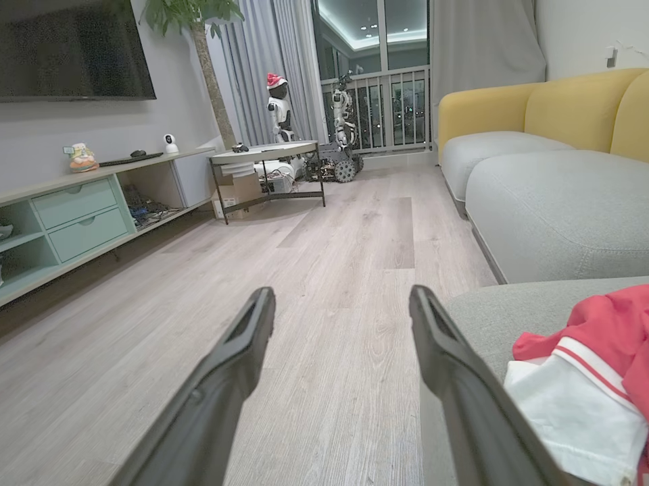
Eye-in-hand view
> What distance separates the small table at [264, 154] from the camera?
The estimated depth of the small table at [264, 154] from the camera is 2.26 m.
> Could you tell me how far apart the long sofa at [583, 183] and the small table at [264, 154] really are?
From the long sofa at [583, 183] to the small table at [264, 154] it is 1.80 m.
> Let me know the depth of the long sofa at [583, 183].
Relative to the camera, the long sofa at [583, 183] sits at a depth of 0.91 m.
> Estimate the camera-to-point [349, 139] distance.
The distance from the camera to point [349, 139] is 3.26 m.
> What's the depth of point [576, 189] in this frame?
Point [576, 189] appears at a camera distance of 0.86 m.
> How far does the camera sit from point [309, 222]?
Relative to the camera, point [309, 222] sits at a depth of 2.16 m.
